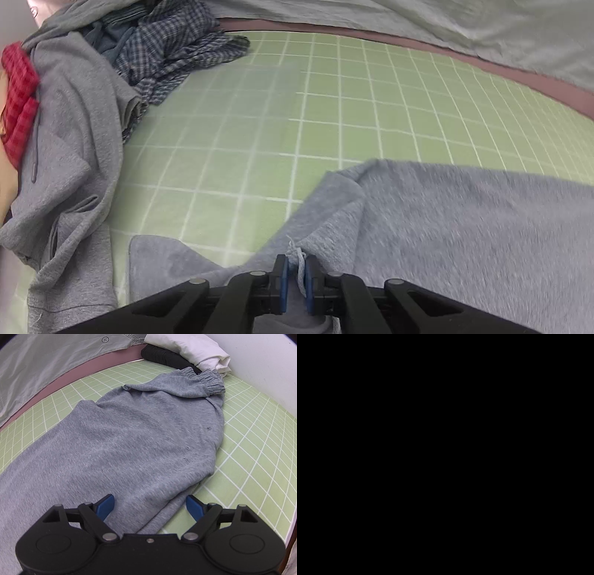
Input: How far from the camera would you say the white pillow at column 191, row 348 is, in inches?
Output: Maybe 12.4 inches.
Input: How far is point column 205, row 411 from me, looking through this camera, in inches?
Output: 9.3 inches or so.
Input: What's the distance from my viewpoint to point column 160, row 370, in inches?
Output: About 15.7 inches.
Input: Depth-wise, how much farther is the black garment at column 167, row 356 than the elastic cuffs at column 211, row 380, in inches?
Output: 5.4 inches behind.
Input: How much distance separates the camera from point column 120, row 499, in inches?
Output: Close to 5.9 inches.
